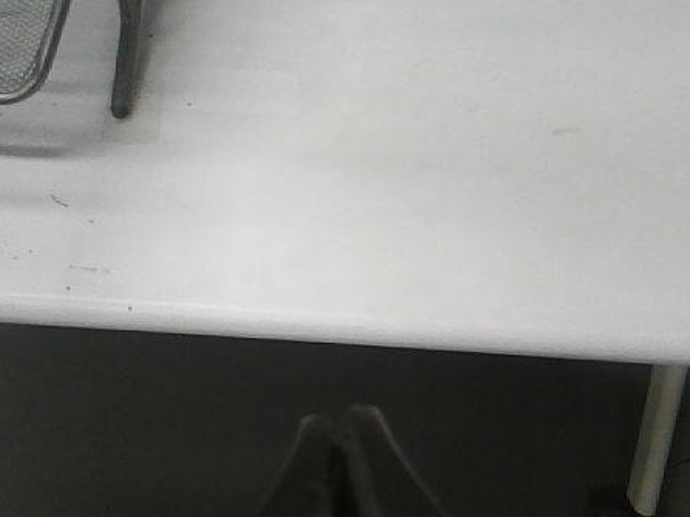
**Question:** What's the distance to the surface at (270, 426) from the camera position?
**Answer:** 105.4 centimeters

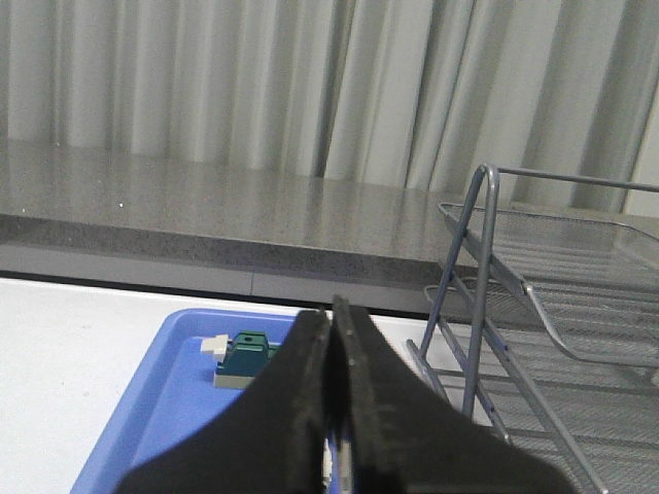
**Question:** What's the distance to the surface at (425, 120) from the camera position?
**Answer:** 125.1 centimeters

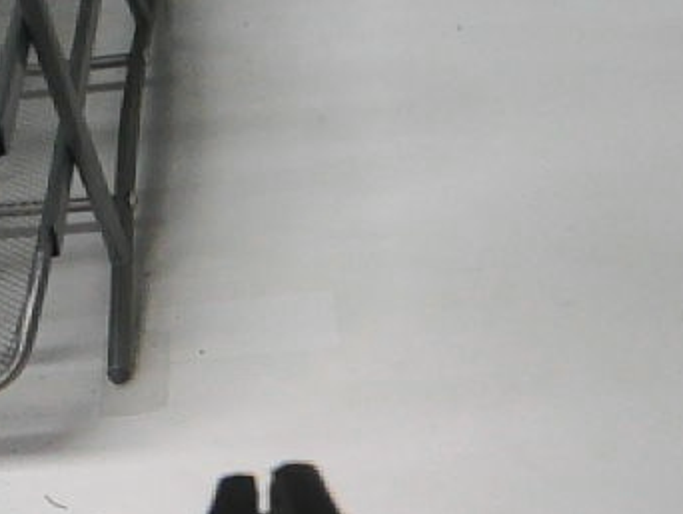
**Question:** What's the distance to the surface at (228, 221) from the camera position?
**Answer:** 46.8 centimeters

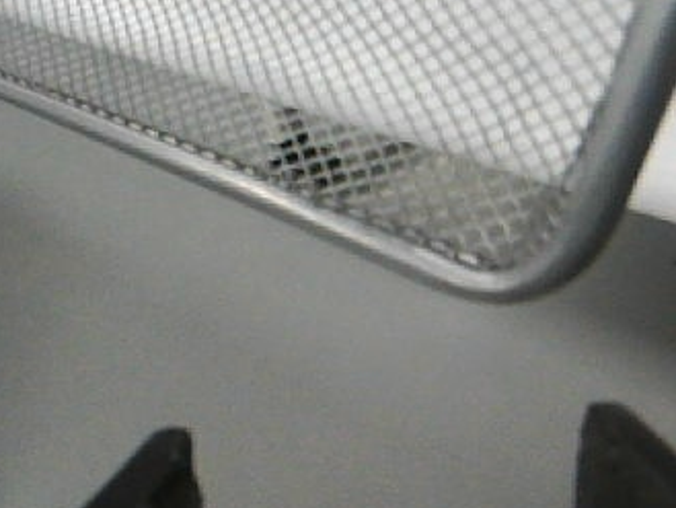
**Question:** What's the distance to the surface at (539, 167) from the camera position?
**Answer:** 25.3 centimeters

